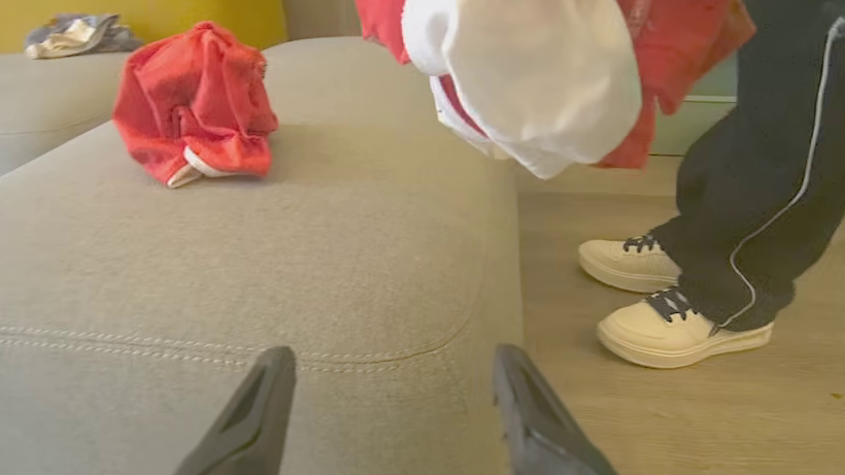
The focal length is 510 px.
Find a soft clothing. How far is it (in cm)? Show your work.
Location: (194, 117)
Edge pixels: (114, 114), (266, 94)
Size in pixels = √((266 - 114)² + (114 - 94)²) = 153 px
Actual size ≈ 12.4 cm
Distance = focal length · actual size / size in pixels = 510 · 12.4 / 153 = 41.3 cm
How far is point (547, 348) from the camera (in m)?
0.824
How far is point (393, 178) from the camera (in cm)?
43.1
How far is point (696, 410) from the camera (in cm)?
70.7
